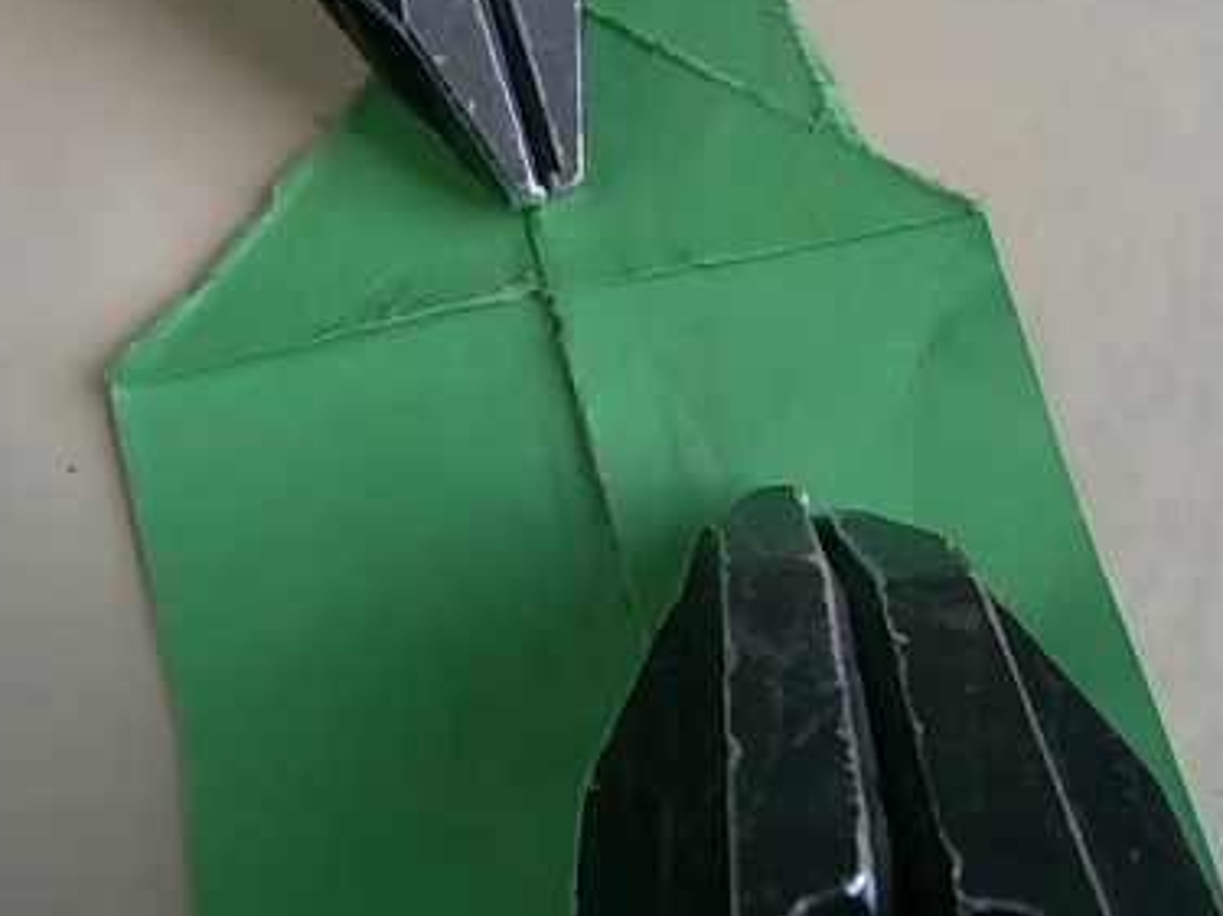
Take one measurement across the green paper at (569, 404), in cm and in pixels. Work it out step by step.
Real size ≈ 7.8 cm
Endpoints: (149, 566), (989, 243)
Size in pixels = √((989 - 149)² + (566 - 243)²) = 900 px
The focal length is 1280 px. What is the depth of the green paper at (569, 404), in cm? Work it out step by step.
Distance = focal length × real size / size in pixels = 1280 × 7.8 / 900 = 11.1 cm
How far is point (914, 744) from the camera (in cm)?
6.6
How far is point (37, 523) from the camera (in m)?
0.10
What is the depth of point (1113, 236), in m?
0.12
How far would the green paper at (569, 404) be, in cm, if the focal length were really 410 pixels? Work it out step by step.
Distance = focal length × real size / size in pixels = 410 × 7.8 / 900 = 3.6 cm
